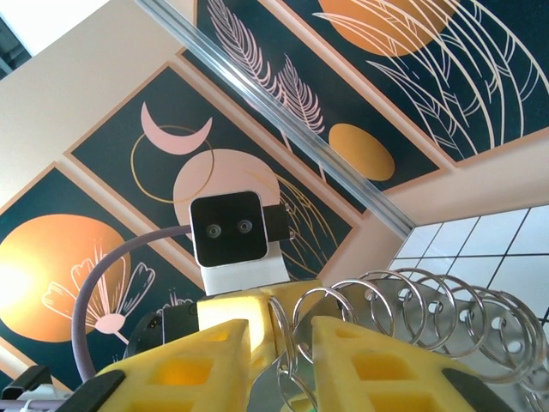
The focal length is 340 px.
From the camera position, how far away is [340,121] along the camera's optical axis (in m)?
0.742

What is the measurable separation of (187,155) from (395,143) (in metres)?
0.464

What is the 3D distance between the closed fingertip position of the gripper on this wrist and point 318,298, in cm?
4.2

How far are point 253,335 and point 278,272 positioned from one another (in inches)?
3.83

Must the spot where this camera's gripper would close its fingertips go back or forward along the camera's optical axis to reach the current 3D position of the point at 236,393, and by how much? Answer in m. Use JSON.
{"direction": "back", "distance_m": 0.026}

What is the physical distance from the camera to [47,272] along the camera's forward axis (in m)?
0.689

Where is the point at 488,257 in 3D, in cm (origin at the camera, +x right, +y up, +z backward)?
(34.7, -7.7, -54.4)

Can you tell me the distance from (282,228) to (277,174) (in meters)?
0.647

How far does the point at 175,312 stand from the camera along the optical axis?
0.177m

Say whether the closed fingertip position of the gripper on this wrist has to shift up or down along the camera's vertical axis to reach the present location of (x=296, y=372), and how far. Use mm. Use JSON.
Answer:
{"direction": "down", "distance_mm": 19}

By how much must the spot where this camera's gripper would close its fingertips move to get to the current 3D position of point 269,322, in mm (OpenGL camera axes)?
(-3, 0, -12)

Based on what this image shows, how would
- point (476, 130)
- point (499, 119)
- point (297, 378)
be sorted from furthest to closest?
1. point (476, 130)
2. point (499, 119)
3. point (297, 378)

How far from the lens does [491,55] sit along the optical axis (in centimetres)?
42.9

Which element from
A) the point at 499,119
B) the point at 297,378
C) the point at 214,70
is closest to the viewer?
the point at 297,378

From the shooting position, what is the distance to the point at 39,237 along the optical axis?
69.6cm

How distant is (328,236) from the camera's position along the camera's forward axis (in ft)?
2.785

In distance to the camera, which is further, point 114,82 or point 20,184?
point 114,82

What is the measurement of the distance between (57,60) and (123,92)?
15.4cm

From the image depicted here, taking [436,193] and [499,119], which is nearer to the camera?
[499,119]

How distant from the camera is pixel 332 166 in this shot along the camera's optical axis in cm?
86.1

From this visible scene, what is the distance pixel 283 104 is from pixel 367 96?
258 mm

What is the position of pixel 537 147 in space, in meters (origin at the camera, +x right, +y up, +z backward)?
(0.381, 0.090, -0.485)

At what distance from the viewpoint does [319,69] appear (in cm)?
65.5

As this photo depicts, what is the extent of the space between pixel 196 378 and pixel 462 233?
2.276 ft

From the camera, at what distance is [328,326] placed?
8.2cm

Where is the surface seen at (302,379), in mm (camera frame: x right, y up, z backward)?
(9, -57, -113)

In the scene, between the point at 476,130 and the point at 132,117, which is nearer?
the point at 476,130
